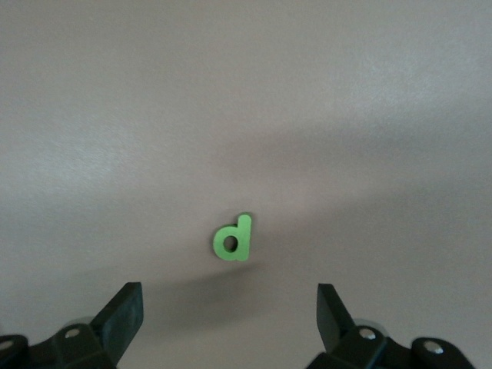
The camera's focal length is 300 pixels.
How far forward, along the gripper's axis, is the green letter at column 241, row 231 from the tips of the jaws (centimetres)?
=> 4.0 cm
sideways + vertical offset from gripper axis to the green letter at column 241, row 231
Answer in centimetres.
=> 0.6 cm right; 2.9 cm up
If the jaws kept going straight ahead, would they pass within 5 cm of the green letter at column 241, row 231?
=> yes
